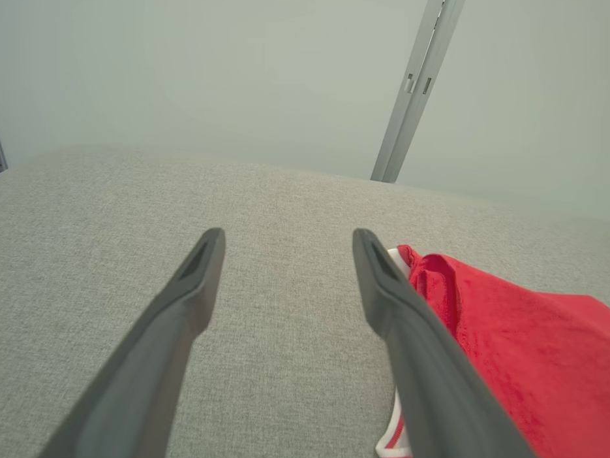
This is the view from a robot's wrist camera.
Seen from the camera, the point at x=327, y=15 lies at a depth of 23.0 in.
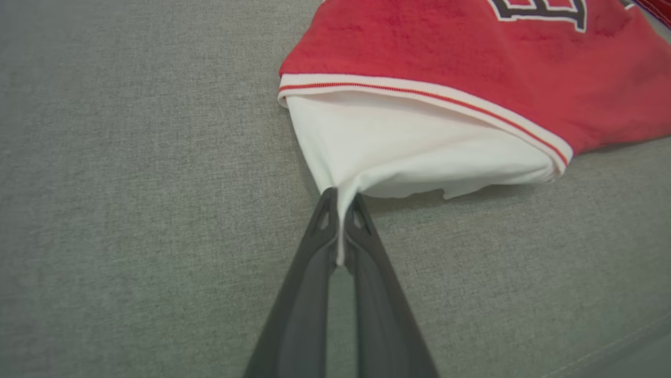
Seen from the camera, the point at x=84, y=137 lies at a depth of 4.9 in.
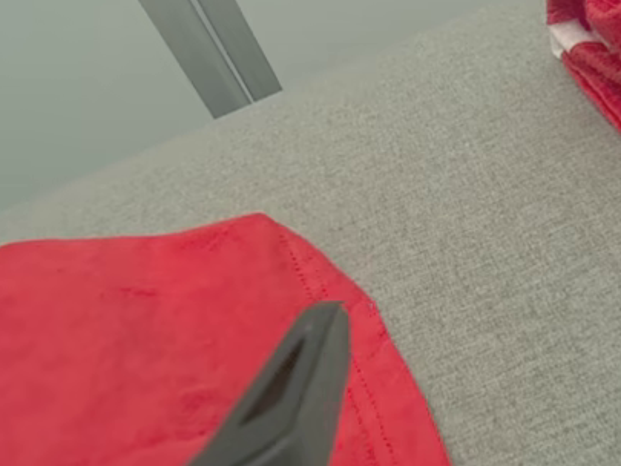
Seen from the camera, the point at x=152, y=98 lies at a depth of 27.7 in.
